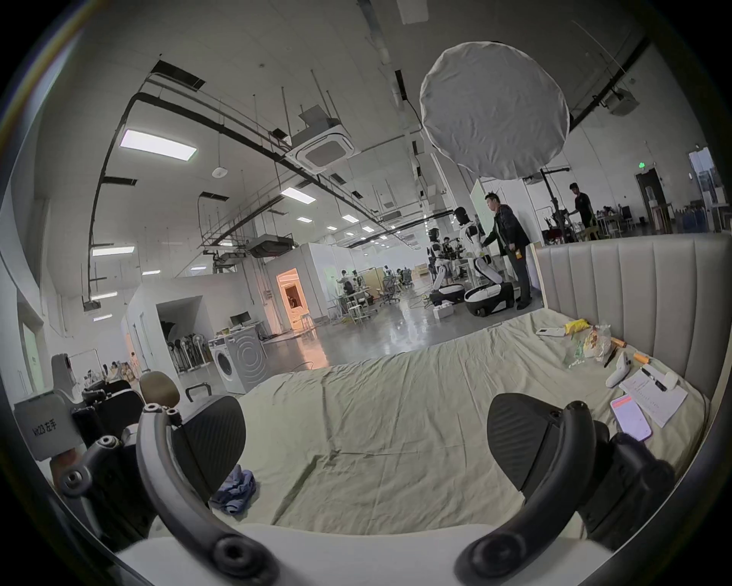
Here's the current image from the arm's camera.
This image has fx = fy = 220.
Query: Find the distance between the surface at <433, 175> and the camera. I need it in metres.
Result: 6.75 meters
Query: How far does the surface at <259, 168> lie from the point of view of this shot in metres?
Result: 5.24 meters
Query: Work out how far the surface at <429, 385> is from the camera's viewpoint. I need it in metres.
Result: 0.78 meters
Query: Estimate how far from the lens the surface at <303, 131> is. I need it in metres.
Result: 2.79 meters
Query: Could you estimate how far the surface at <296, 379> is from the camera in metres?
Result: 1.29 meters
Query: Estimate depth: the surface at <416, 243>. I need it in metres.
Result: 7.50 meters
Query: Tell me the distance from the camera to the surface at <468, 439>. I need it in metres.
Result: 0.43 meters
